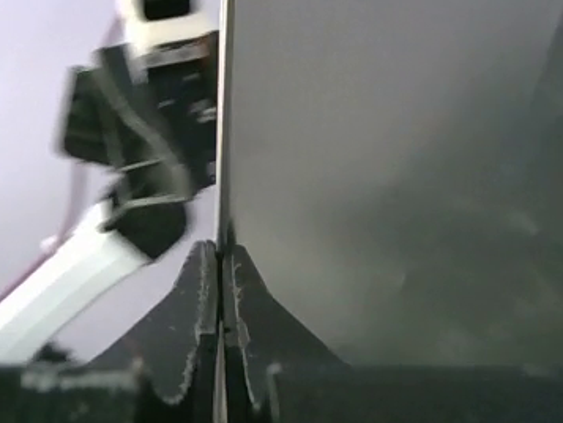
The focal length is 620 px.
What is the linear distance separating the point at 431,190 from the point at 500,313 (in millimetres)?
52

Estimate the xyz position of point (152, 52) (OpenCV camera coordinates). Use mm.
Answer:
(-85, -104, 394)

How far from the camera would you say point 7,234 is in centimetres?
85.0

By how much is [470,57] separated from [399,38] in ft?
0.074

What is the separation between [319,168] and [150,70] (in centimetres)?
24.9

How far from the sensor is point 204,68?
0.409 meters

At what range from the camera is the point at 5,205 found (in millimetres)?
834

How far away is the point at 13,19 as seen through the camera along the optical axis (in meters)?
0.745

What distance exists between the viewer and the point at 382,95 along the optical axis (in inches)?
7.04

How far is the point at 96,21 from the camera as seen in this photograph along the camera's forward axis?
0.772m

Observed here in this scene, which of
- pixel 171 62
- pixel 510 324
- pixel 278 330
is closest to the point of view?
pixel 278 330

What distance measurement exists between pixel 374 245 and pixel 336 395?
163 mm

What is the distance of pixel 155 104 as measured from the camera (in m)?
0.395

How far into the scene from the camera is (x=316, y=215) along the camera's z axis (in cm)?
18.6

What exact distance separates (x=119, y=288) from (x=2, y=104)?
321 mm

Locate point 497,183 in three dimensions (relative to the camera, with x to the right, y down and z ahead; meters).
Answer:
(0.067, -0.009, 0.199)

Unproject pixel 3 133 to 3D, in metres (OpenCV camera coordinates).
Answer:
(-0.373, -0.104, 0.796)

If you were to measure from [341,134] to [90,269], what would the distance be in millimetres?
377

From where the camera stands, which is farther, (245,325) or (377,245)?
(377,245)

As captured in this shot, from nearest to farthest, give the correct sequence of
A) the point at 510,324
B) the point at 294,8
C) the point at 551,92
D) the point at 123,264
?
the point at 294,8
the point at 551,92
the point at 510,324
the point at 123,264

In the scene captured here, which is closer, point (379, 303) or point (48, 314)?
point (379, 303)

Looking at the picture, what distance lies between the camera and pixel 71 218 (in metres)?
0.863
